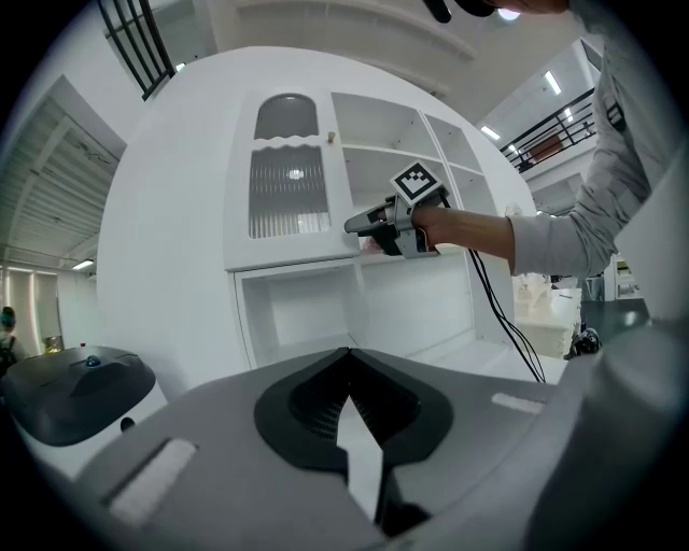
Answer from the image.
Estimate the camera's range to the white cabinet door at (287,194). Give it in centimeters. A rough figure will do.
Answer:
~34cm
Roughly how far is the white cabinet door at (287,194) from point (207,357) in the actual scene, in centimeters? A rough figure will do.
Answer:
~64cm
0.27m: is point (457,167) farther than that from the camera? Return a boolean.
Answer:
True
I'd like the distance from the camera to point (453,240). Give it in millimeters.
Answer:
~241mm
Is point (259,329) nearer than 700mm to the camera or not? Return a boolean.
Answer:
True
